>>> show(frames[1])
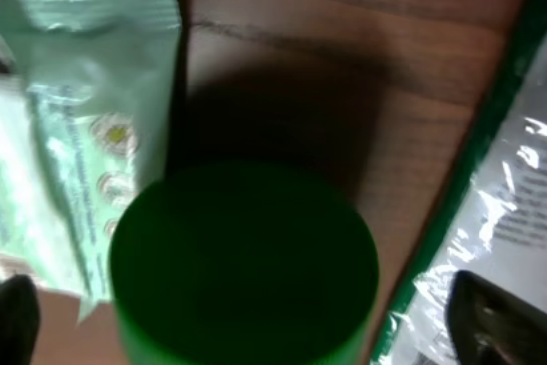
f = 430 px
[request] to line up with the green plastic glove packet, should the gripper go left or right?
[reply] left
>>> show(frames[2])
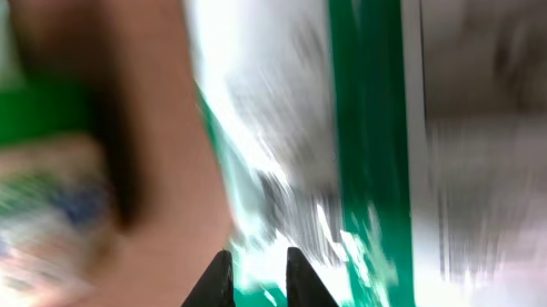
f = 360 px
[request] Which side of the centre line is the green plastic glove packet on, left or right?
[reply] right
